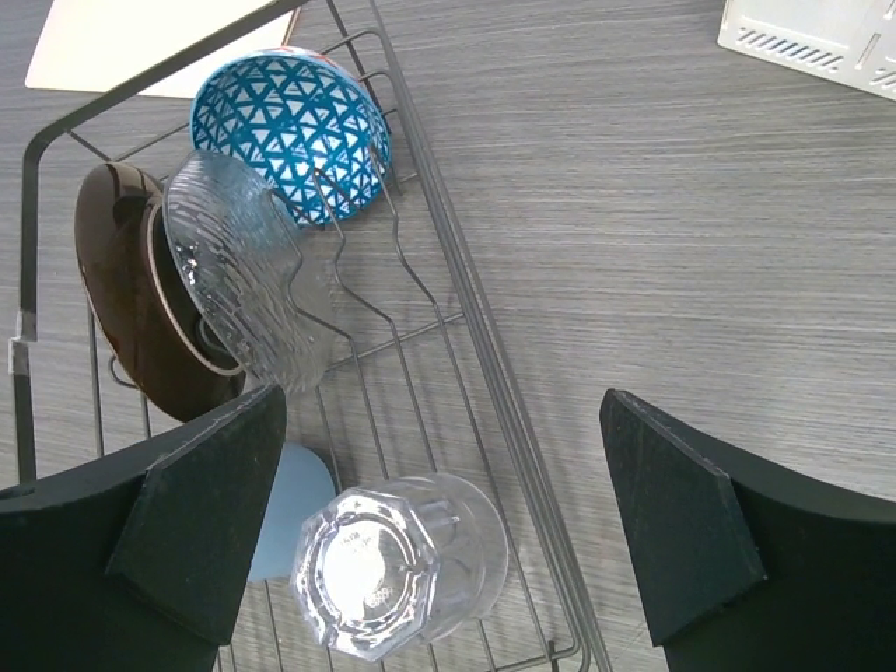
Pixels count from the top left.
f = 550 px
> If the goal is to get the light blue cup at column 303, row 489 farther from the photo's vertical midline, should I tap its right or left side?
right
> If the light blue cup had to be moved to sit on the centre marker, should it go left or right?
right
